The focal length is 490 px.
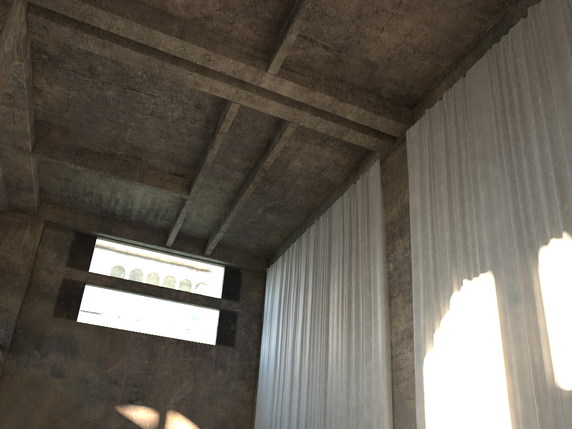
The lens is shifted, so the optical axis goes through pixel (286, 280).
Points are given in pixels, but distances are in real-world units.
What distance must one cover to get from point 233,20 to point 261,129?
3139 millimetres

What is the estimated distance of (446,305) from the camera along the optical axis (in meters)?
8.68

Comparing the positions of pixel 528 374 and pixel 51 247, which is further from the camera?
pixel 51 247

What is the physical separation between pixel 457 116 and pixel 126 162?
9140 millimetres

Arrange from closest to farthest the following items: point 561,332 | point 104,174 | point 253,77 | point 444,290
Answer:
point 561,332
point 444,290
point 253,77
point 104,174

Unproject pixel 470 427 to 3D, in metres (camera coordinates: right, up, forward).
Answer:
(2.83, -2.25, 7.56)

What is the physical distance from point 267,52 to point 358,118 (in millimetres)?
2466

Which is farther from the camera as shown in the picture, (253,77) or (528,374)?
(253,77)

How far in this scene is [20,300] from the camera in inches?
599

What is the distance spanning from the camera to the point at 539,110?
765 centimetres

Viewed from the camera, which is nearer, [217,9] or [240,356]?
[217,9]

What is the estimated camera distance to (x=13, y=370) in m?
14.8

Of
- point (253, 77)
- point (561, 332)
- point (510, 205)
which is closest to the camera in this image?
point (561, 332)

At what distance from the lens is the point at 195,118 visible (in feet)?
40.1

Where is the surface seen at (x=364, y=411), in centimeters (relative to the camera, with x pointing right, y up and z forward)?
(164, -273, 1023)

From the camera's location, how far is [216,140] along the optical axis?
12.1m

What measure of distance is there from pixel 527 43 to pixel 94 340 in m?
14.2

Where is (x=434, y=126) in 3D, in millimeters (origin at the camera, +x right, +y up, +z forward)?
(3076, 3202, 10183)

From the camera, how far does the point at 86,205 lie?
650 inches

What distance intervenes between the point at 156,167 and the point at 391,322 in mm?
8228

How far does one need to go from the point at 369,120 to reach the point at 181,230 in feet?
29.2

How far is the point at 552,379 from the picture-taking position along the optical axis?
6416 mm

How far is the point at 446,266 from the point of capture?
8.94 meters
